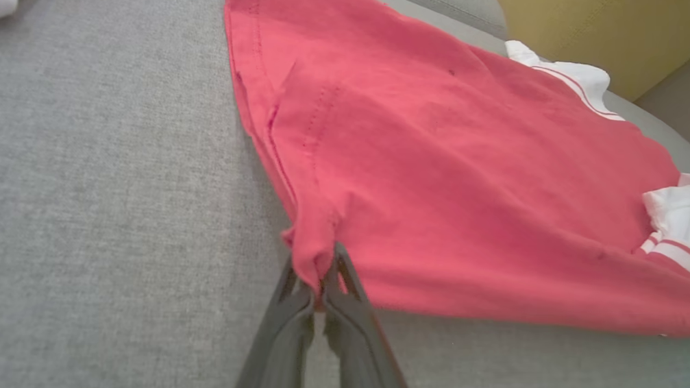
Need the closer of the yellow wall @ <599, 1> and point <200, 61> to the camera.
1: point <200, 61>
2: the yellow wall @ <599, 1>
1
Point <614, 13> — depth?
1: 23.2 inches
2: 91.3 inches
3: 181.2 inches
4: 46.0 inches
1
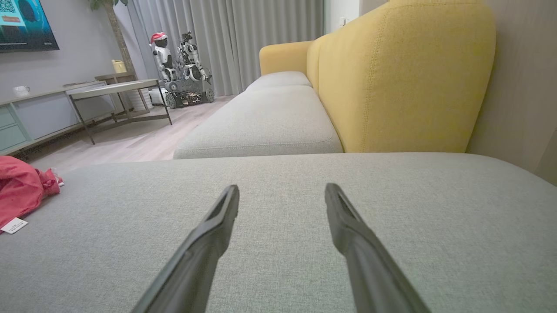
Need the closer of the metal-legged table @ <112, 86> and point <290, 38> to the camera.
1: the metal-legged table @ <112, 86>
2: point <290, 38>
1
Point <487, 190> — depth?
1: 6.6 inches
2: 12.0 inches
2
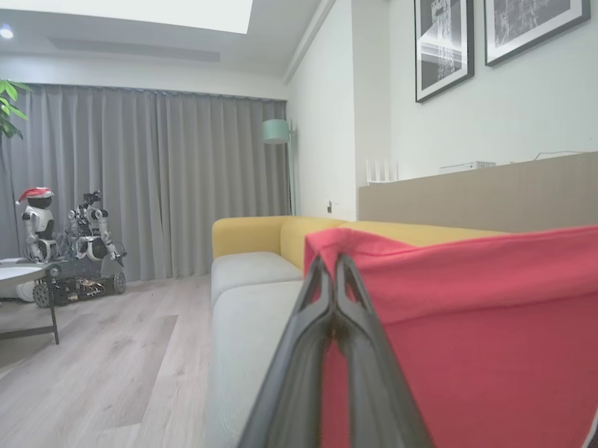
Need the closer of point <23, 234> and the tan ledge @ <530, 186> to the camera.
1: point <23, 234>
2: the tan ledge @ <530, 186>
2
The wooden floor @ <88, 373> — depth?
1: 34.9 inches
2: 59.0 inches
2
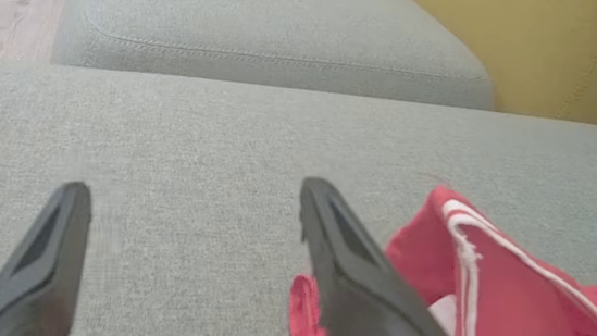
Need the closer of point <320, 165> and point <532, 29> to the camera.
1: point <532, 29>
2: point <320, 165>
2
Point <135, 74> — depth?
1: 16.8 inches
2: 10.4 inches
1
